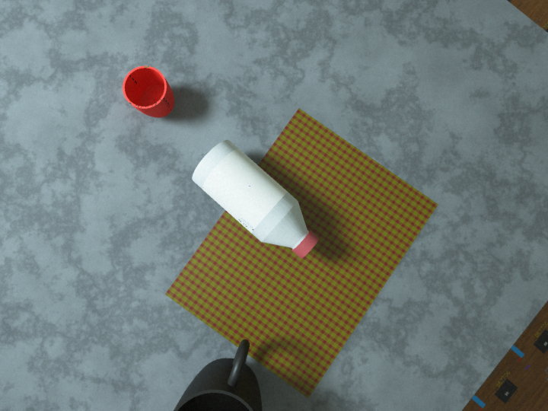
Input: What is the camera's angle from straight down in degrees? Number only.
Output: 4
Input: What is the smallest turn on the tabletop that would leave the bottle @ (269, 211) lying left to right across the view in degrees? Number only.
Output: 42
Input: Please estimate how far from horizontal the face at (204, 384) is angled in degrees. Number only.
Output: 89
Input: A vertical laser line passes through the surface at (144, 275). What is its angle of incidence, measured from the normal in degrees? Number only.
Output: 0
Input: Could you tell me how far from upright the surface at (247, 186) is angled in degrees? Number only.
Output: 83
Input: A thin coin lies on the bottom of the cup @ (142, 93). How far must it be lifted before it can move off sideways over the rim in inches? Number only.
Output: 1.3
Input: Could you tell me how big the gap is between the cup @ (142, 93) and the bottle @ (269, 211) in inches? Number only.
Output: 3.3
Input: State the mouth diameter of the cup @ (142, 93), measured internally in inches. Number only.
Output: 1.7
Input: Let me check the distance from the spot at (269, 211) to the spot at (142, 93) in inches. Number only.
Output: 8.5
